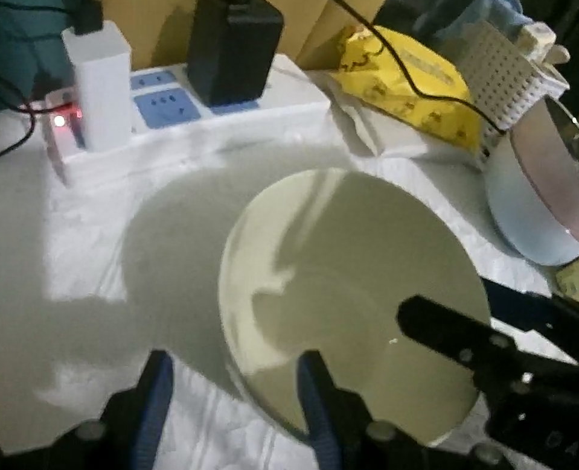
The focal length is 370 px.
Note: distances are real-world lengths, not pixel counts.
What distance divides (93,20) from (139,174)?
9.5 centimetres

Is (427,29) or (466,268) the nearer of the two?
(466,268)

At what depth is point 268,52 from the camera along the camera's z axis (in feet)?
0.65

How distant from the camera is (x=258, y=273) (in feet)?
0.57

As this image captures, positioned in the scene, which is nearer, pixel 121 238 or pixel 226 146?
pixel 121 238

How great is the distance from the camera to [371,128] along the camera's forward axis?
0.28 meters

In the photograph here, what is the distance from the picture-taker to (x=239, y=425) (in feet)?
0.50

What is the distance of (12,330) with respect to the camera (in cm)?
13.4

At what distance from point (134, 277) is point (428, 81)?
25.3 cm

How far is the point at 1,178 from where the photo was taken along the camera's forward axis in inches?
6.76

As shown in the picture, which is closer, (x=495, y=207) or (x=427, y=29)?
(x=495, y=207)

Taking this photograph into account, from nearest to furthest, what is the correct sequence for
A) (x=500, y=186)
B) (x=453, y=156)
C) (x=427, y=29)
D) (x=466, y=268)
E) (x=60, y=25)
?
(x=466, y=268)
(x=60, y=25)
(x=500, y=186)
(x=453, y=156)
(x=427, y=29)

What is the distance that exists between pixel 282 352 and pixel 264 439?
0.143 ft

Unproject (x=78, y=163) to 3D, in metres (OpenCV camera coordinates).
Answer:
(-0.111, -0.041, 0.173)

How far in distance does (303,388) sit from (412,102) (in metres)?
0.23

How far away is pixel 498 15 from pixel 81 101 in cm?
36.9

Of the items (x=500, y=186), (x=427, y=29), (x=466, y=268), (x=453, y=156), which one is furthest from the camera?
(x=427, y=29)

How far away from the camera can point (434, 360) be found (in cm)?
16.0

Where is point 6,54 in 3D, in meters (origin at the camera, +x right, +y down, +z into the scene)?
(-0.172, -0.124, 0.165)

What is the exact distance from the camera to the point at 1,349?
127 mm

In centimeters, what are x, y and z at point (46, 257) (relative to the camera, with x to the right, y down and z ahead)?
(-12.3, 0.9, 16.0)

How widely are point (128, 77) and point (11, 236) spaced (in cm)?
10.5

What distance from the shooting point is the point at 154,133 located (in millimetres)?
194
